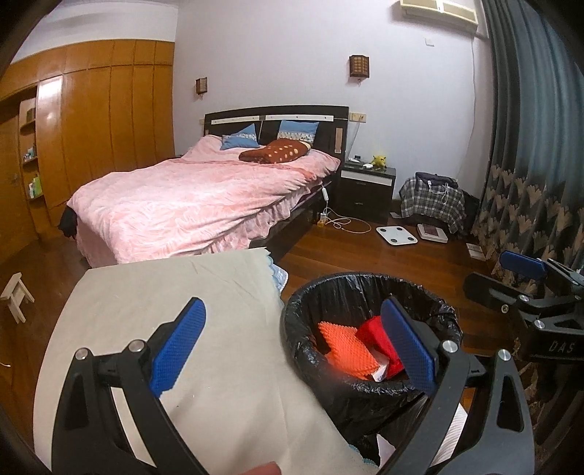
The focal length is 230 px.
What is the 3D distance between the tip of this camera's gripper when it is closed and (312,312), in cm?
34.9

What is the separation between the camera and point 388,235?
5.662 ft

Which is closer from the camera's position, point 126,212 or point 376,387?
point 376,387

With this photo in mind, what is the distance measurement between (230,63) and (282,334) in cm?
314.6

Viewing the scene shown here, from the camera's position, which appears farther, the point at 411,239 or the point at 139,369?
the point at 411,239

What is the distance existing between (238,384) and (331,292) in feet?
0.94

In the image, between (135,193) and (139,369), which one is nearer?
(139,369)

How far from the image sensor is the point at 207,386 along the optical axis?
0.856 ft

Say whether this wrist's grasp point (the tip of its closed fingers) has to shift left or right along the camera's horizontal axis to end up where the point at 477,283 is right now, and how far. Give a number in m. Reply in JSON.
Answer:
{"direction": "right", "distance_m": 0.122}

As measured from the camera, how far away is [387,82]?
162.7cm

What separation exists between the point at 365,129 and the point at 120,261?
220.0 cm

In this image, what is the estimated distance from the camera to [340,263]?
140.6cm

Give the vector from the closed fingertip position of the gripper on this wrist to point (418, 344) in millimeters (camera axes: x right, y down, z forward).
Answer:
(50, 8, -57)

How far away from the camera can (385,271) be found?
52.32 inches

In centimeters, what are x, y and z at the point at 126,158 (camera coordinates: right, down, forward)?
(-244.6, -118.9, 243.0)

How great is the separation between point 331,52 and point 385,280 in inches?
92.22

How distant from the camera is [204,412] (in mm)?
223

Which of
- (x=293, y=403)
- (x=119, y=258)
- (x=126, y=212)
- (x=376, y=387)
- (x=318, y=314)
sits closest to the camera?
(x=376, y=387)

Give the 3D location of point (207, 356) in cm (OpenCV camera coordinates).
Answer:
(-14.1, 18.8, 30.9)

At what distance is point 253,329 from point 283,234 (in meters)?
0.98

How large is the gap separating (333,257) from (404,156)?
129.8cm

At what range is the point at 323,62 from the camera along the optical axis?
69.66 inches

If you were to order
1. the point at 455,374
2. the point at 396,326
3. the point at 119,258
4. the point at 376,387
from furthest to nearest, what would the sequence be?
the point at 119,258, the point at 376,387, the point at 396,326, the point at 455,374

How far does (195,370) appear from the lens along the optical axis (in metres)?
0.28

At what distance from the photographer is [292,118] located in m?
2.15

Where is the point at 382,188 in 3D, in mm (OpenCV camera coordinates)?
(754, -433, 1771)

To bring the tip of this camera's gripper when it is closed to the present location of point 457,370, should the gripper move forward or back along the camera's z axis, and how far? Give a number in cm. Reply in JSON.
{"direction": "back", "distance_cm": 7.8}
